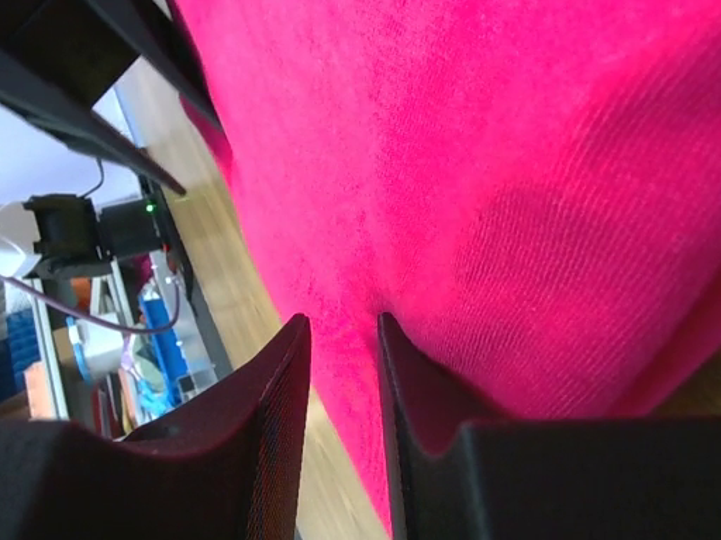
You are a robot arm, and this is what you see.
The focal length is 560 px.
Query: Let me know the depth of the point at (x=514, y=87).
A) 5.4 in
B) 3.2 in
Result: B)
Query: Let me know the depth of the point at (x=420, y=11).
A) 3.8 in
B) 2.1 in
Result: A)
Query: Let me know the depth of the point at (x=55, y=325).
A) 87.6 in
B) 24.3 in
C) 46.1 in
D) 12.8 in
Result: A)
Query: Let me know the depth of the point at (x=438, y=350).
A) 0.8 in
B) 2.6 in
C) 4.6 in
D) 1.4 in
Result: C)
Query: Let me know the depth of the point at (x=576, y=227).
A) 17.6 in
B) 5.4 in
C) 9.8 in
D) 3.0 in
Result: D)
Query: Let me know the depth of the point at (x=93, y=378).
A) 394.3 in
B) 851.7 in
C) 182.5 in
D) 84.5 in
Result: D)
